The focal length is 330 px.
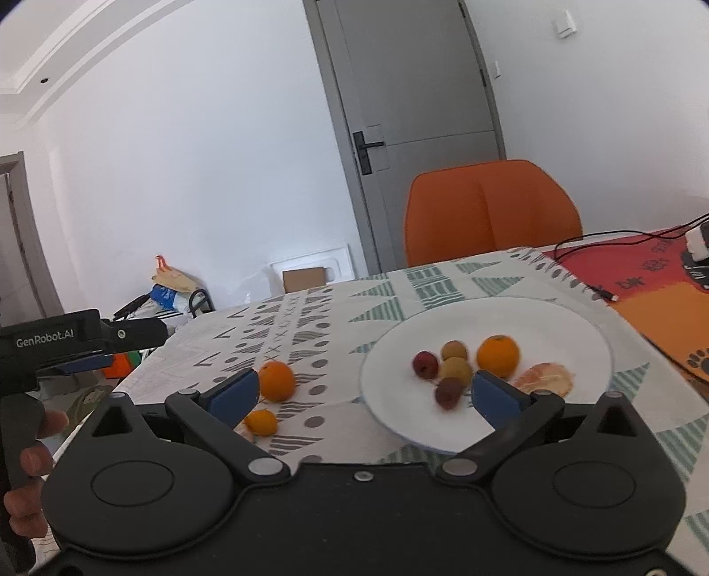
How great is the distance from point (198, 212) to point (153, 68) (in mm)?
1100

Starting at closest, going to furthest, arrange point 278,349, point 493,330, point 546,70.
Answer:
point 493,330 < point 278,349 < point 546,70

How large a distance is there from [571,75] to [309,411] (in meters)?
1.235

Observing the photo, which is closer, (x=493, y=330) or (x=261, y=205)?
(x=493, y=330)

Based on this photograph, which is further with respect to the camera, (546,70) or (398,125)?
(398,125)

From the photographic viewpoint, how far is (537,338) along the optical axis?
10.74 inches

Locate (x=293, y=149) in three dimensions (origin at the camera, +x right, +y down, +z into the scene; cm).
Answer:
(-38.5, -78.1, 163.0)

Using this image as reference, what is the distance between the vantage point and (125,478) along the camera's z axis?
44 mm

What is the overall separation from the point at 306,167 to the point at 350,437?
1.647 meters

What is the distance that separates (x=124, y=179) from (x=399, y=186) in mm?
1772

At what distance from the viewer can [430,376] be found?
27.2cm

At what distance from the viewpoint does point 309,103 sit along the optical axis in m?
1.556

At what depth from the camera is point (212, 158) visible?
5.371 ft

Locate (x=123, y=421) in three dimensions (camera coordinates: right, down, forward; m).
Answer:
(-0.066, 0.035, 0.068)

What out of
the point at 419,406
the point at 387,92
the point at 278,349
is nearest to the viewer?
the point at 419,406

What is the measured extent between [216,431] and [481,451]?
0.197 feet

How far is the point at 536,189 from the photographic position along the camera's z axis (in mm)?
728

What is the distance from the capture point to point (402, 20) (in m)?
1.387

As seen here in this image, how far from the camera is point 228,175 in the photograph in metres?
1.667

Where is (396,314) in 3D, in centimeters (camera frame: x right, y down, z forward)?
(3.9, 2.4, 41.6)

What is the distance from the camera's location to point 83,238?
69.89 inches

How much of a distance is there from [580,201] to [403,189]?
895mm

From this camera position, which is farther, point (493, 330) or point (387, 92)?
point (387, 92)
